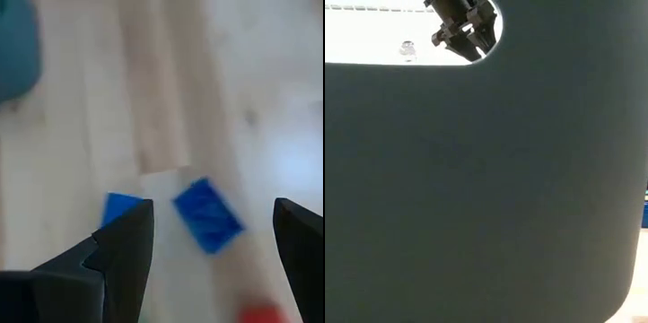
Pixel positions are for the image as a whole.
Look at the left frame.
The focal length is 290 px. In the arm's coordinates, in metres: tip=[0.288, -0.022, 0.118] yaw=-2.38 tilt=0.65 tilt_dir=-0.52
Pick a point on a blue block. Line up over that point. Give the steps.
Blue block: at (206, 213)
Going straight down, the gripper lands at: (229, 226)
Offset right in the image ≈ -0.016 m
Offset up in the image ≈ 0.009 m
Image right, in the arm's axes = (cos(yaw), sin(yaw)) = (cos(-2.38), sin(-2.38)) = (-0.724, -0.690)
Image up, in the arm's axes = (-sin(yaw), cos(yaw)) = (0.690, -0.724)
Move = offset right × image right + offset up × image up = -0.016 × (-0.724, -0.690) + 0.009 × (0.690, -0.724) = (0.018, 0.005) m
Target = tip + move = (0.288, -0.022) + (0.018, 0.005) = (0.306, -0.017) m
Distance to move = √(0.018² + 0.005²) = 0.019 m
Lined up already (within 0.02 m)? 0.019 < 0.02, so yes
